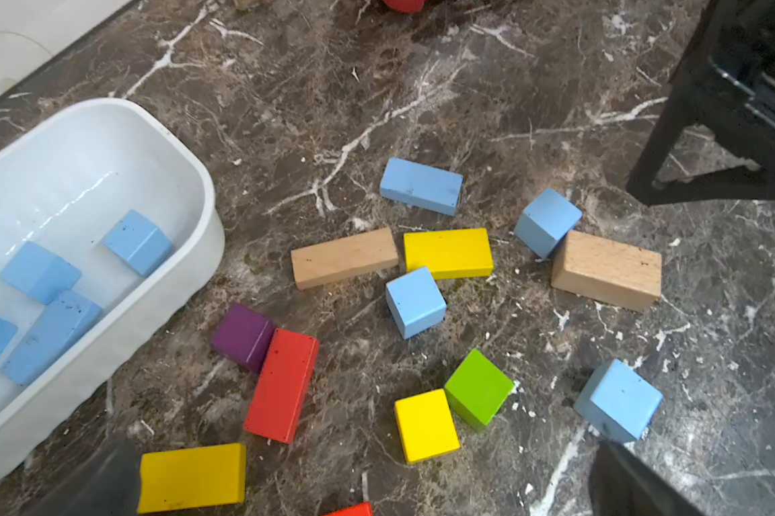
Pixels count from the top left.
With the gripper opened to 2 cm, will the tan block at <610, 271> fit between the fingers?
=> no
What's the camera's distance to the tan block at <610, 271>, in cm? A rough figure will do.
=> Estimated at 29 cm.
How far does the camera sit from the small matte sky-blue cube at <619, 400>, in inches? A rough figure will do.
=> I'd estimate 10 in.
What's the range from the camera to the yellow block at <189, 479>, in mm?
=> It's about 262 mm away.
